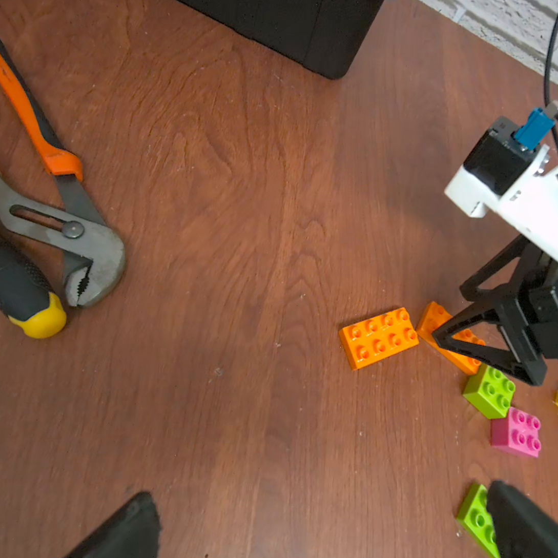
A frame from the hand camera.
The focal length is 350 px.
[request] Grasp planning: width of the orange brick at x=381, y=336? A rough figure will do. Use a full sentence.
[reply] The width across the orange brick at x=381, y=336 works out to 3cm.
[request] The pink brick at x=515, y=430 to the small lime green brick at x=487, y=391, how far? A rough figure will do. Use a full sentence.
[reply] distance from the pink brick at x=515, y=430 to the small lime green brick at x=487, y=391 is roughly 4cm
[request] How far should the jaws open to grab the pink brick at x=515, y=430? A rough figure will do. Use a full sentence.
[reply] The physical width of the pink brick at x=515, y=430 comes out to 4cm.
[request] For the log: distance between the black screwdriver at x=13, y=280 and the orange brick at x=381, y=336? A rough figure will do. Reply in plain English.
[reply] Straight-line distance, the black screwdriver at x=13, y=280 to the orange brick at x=381, y=336: 24cm.
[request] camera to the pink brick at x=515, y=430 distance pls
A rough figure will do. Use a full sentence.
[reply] The distance from the camera to the pink brick at x=515, y=430 is 29cm.
